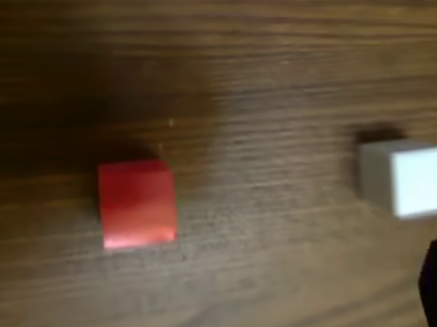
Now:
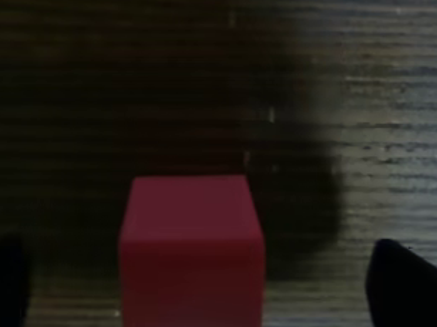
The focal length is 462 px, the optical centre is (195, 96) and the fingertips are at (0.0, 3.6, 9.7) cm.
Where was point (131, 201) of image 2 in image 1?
[101, 167]
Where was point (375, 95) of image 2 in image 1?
[225, 107]
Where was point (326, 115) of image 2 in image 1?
[201, 120]
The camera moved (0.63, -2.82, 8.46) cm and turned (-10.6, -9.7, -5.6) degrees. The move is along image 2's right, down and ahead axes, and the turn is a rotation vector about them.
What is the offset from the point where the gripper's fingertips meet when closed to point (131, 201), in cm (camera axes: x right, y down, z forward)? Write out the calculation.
Match in image 1: (101, 167)
Lens distortion: small
Without the rotation = (101, 167) rotated by (10.6, 9.7, 5.6) degrees = (179, 75)
Disparity in y = 75 − 201 = -126 px
Pixels from centre = 75 − 96 = -21 px
Depth = (focal length × move down − pixels from centre × move ahead) ÷ disparity = (462 × (-2.82) − (-21) × 8.46) ÷ (-126) = (-1302.84 − (-177.66)) ÷ (-126) = -1125.18 ÷ (-126) = 8.9 cm
Right of the camera = (x − centre x) × depth ÷ focal length = (131 − 195) × 8.9 ÷ 462 = -1.2 cm
Down from the camera = (y − centre y) × depth ÷ focal length = (201 − 96) × 8.9 ÷ 462 = 2.0 cm
From the fingertips = (right, down, depth) − fingertips = (-1.2, 2.0, 8.9) − (0.0, 3.6, 9.7) = (-1.2, -1.6, -0.8) cm
Would closing now pinch that exact spot? maybe
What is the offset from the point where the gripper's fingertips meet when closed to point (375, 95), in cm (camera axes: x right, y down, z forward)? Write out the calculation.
Match in image 1: (225, 107)
Lens distortion: small
Without the rotation = (225, 107) rotated by (10.6, 9.7, 5.6) degrees = (309, 27)
Disparity in y = 27 − 95 = -68 px
Pixels from centre = 27 − 96 = -69 px
Depth = (focal length × move down − pixels from centre × move ahead) ÷ disparity = (462 × (-2.82) − (-69) × 8.46) ÷ (-68) = (-1302.84 − (-583.74)) ÷ (-68) = -719.1 ÷ (-68) = 10.6 cm
Right of the camera = (x − centre x) × depth ÷ focal length = (375 − 195) × 10.6 ÷ 462 = 4.1 cm
Down from the camera = (y − centre y) × depth ÷ focal length = (95 − 96) × 10.6 ÷ 462 = 0.0 cm
From the fingertips = (right, down, depth) − fingertips = (4.1, 0.0, 10.6) − (0.0, 3.6, 9.7) = (4.1, -3.6, 0.9) cm
Would closing now pinch that exact spot? no
